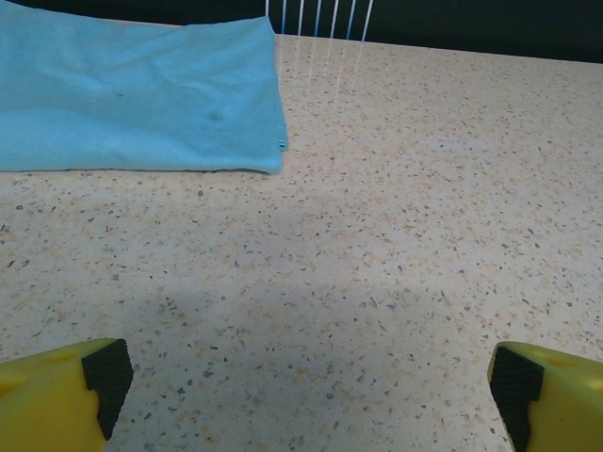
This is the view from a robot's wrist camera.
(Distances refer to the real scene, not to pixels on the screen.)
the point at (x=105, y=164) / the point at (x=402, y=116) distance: 22.8 cm
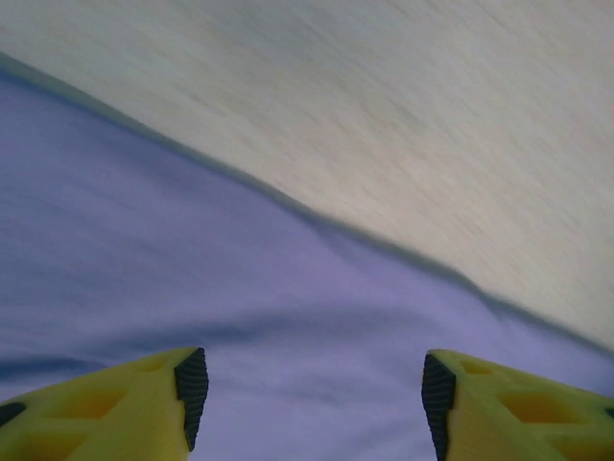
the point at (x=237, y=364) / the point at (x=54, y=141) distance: 13.6 cm
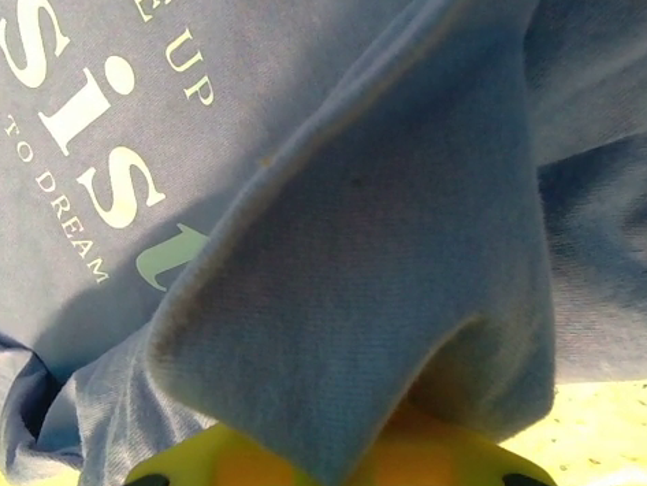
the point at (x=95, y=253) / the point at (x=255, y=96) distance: 9.8 cm
